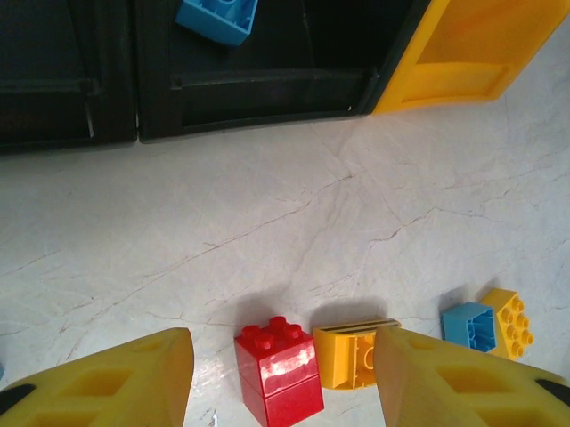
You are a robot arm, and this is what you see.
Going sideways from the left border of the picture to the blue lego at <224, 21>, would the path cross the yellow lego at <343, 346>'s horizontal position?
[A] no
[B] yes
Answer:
[A] no
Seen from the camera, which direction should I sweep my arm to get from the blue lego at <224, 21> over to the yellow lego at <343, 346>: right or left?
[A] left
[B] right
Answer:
[B] right
